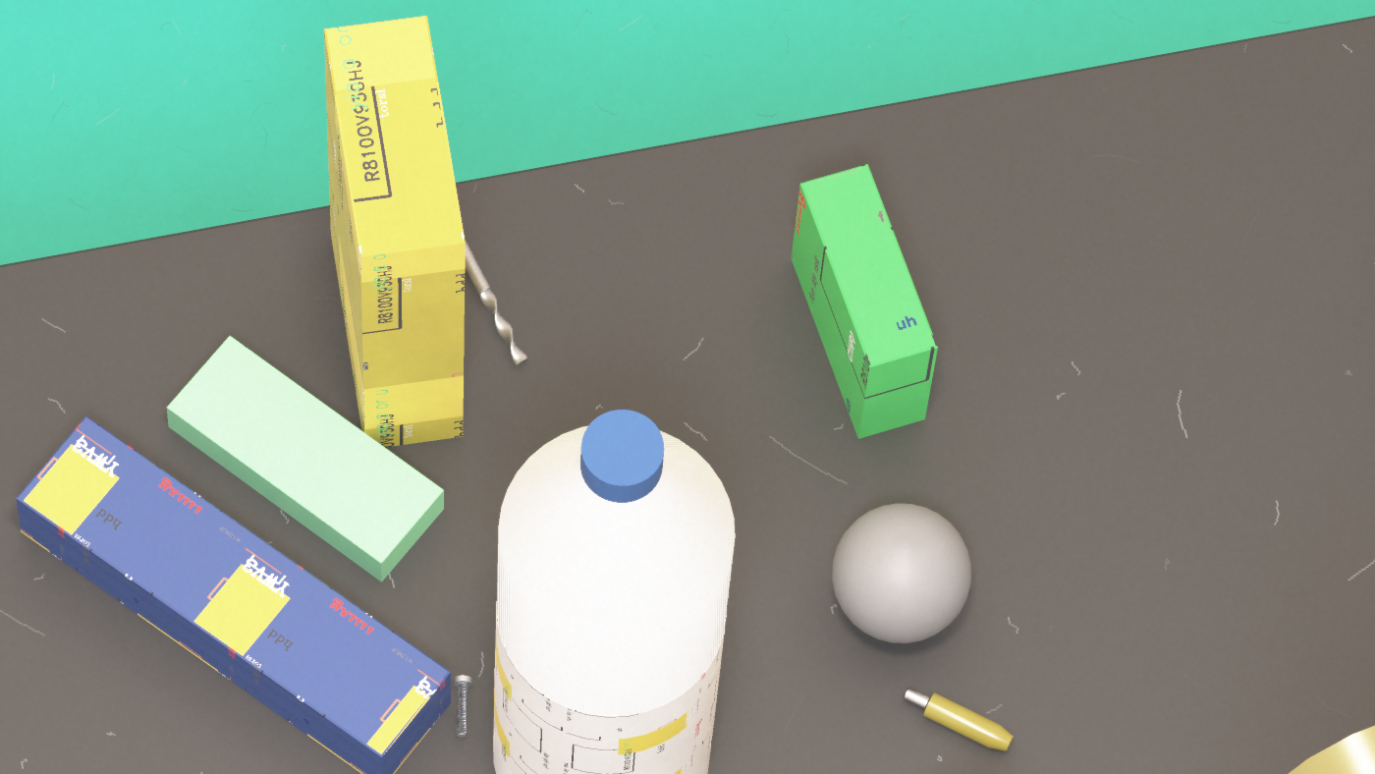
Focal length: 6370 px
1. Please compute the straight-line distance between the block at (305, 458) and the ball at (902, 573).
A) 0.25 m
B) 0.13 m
A
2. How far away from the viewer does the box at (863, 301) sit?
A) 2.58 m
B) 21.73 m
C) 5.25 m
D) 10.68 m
A
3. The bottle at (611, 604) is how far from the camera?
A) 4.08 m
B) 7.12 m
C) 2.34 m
C
